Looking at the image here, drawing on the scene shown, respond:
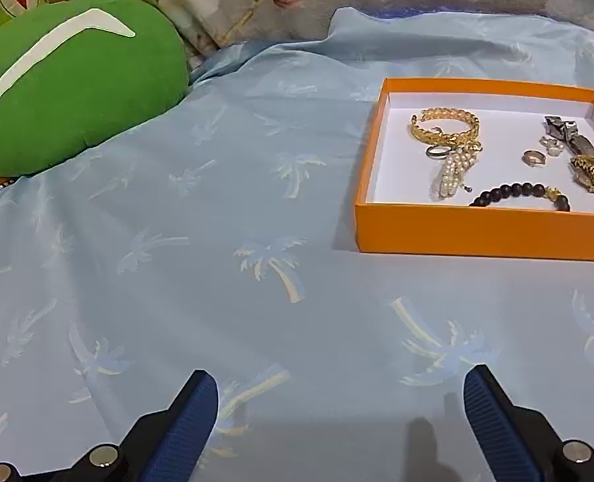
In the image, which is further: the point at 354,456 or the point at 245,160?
the point at 245,160

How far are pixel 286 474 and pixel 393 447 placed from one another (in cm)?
4.0

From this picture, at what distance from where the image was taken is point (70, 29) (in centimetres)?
43.1

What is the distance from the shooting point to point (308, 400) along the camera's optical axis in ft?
0.497

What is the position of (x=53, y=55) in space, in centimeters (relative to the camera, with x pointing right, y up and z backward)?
(-31.9, 24.0, -41.3)

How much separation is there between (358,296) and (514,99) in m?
0.262

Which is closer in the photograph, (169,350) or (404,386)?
(404,386)

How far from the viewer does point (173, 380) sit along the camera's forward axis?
169 millimetres

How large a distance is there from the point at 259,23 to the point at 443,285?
1.585 ft

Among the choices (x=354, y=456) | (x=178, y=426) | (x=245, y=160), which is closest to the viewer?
(x=178, y=426)

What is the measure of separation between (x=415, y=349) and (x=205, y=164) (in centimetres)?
23.7

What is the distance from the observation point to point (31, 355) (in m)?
0.193

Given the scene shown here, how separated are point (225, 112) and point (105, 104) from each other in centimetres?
18.0

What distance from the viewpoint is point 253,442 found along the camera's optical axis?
140 mm

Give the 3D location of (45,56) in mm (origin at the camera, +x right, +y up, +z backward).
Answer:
(-329, 239, -409)

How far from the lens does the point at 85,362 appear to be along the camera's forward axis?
0.184 m

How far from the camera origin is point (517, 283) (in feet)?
0.578

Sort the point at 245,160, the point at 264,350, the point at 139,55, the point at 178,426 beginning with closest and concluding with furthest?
the point at 178,426 < the point at 264,350 < the point at 245,160 < the point at 139,55

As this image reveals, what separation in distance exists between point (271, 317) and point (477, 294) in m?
0.099

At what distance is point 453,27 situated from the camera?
390 mm

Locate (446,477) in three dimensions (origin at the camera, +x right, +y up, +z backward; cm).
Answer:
(5.0, -8.1, -11.5)

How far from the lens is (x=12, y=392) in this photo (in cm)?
17.4

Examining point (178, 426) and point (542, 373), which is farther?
point (542, 373)
